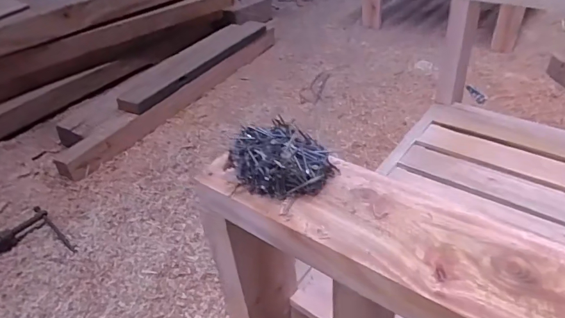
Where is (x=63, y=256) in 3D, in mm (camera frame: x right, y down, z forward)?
(-570, 255, 1087)

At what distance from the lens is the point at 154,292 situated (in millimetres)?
1022

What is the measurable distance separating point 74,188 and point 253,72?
3.166 feet

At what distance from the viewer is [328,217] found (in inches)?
12.49

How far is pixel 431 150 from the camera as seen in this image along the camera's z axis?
0.812m

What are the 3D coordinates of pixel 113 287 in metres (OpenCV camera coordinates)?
(-0.418, 0.318, 1.032)

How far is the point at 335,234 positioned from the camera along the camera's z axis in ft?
0.986

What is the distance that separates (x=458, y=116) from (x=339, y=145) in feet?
1.961

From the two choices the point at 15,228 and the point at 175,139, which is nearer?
the point at 15,228

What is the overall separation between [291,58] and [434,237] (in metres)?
1.910

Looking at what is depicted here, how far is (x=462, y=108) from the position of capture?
90.9cm

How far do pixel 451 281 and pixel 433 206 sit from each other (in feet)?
0.226

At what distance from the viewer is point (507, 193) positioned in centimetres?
69.3

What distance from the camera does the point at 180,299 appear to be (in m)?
1.005

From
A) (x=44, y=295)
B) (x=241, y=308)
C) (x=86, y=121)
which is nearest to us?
(x=241, y=308)

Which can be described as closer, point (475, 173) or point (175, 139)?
point (475, 173)

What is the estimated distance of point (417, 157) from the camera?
2.602 feet

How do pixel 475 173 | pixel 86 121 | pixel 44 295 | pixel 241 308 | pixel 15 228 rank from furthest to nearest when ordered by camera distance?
1. pixel 86 121
2. pixel 15 228
3. pixel 44 295
4. pixel 475 173
5. pixel 241 308

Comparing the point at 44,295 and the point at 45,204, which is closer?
the point at 44,295

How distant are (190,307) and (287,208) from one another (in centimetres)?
75.6

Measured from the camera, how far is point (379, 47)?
2.075 meters

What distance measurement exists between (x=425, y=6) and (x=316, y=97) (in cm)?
132.2

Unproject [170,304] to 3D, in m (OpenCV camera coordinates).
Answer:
(-0.267, 0.347, 0.997)
